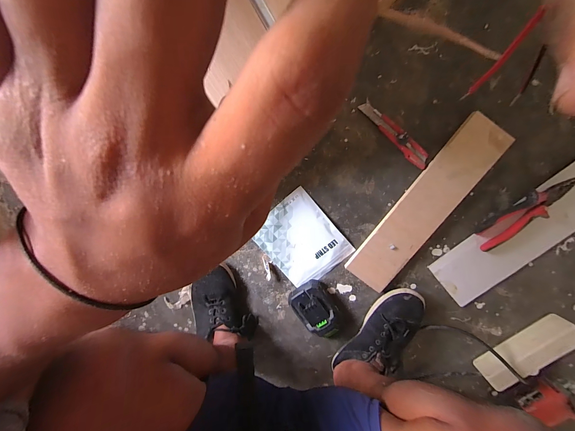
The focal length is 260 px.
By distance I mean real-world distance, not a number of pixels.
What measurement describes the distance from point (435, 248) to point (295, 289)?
12.52 inches

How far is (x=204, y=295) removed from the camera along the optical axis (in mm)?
566

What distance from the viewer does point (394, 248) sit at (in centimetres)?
53.9

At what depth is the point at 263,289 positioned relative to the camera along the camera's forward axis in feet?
1.949

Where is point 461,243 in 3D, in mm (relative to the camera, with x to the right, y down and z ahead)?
(366, 59, 541)

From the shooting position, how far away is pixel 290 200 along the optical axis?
0.555m

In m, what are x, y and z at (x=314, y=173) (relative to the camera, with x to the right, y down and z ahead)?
(0.057, -0.089, 0.542)

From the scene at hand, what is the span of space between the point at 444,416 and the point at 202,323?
46.6cm

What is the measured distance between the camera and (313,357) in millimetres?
618

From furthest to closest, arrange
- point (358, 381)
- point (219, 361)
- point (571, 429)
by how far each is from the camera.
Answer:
point (571, 429) → point (358, 381) → point (219, 361)

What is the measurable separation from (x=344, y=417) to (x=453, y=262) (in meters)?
0.386

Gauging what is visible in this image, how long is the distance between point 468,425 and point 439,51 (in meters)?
0.579

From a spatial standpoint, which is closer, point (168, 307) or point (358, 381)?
point (358, 381)

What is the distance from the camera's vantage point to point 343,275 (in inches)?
22.64

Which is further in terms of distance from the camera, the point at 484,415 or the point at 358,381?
the point at 358,381

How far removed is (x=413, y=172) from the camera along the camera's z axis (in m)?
0.532

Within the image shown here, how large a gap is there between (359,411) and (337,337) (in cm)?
27.8

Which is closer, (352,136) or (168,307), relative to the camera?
(352,136)

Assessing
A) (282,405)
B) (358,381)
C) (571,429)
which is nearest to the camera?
(282,405)

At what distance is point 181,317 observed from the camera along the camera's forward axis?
624 mm

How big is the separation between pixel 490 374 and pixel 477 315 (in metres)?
0.117

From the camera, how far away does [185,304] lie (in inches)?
24.18

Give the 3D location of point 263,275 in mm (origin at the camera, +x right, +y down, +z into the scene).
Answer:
(-56, 138, 589)
